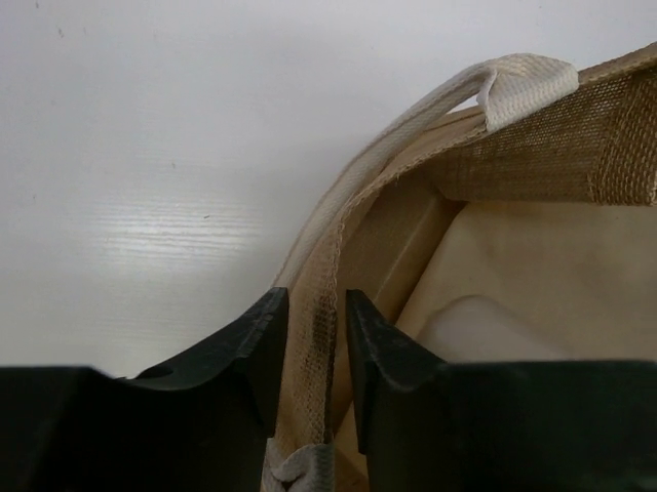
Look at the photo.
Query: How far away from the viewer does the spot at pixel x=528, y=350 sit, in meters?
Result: 0.267 m
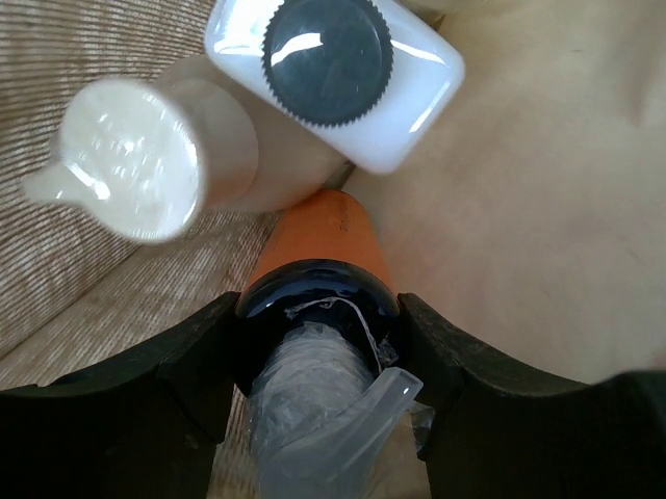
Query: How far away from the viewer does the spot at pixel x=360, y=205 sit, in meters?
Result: 0.210 m
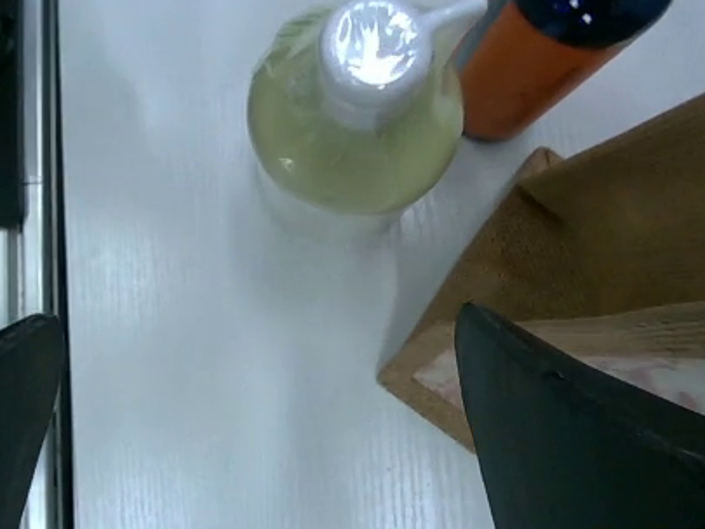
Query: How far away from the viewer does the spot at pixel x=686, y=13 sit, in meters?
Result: 0.358 m
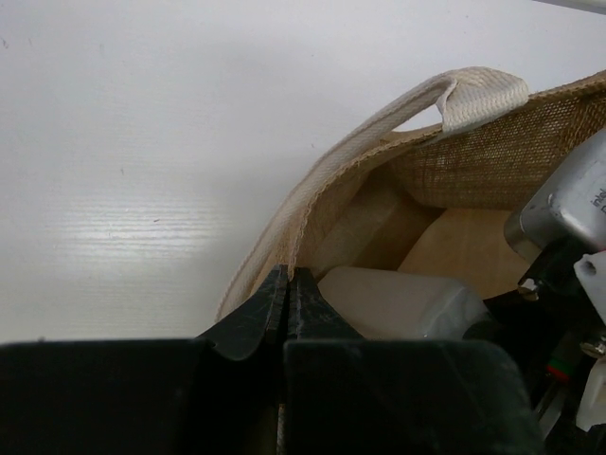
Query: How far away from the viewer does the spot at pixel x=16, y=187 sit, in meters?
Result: 0.316 m
